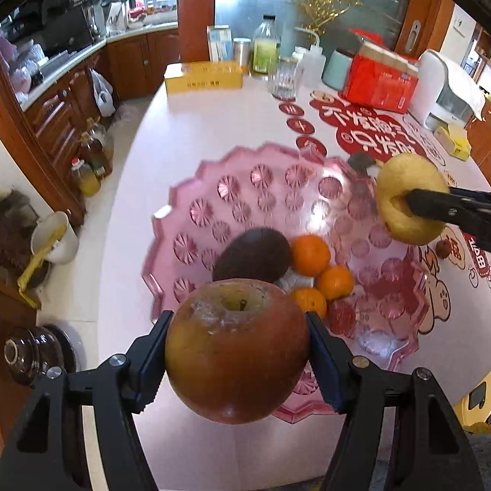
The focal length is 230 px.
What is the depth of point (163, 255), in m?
0.193
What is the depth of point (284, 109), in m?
0.412
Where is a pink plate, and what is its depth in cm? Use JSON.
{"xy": [284, 190], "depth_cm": 26.5}
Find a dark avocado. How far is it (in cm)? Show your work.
Location: (259, 254)
Endpoints: (221, 253), (291, 256)
Apparent span = √((291 − 221)² + (256 − 253)²) = 70 px
Actual span ≈ 6.7 cm
Distance = focal length × actual span / apparent span = 230 × 6.7 / 70 = 22.0 cm
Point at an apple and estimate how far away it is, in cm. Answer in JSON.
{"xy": [236, 353], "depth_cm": 7.7}
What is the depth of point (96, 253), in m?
1.045
